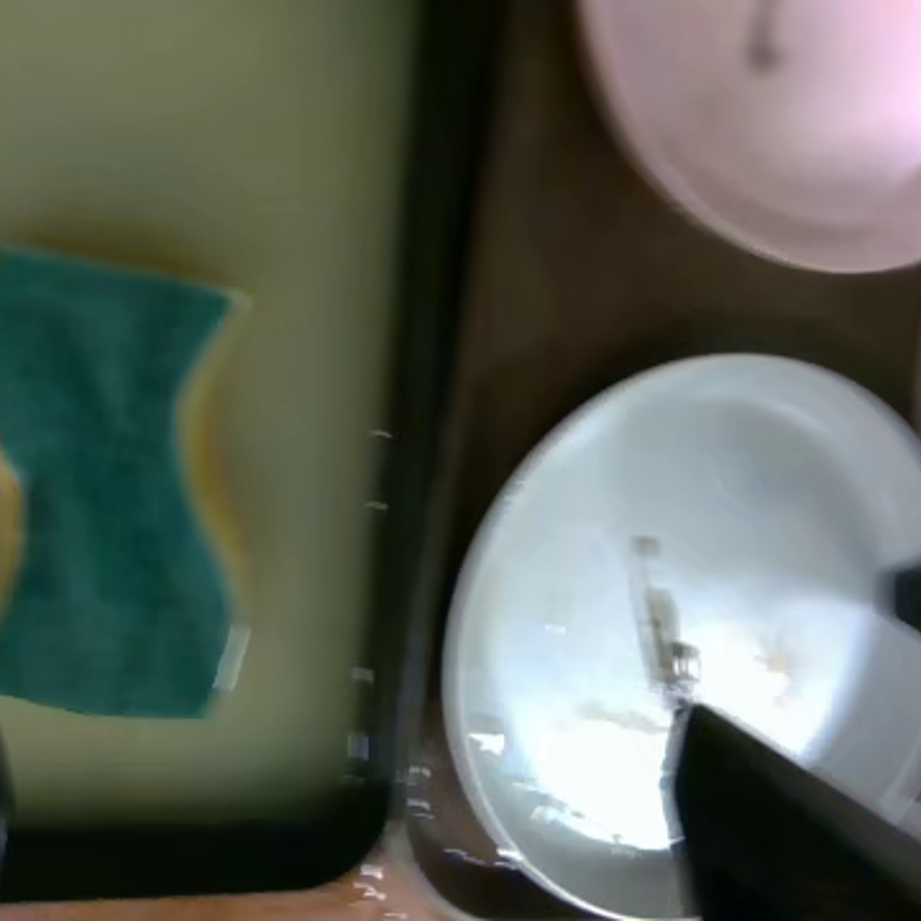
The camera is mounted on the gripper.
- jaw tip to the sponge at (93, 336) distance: 0.149 metres
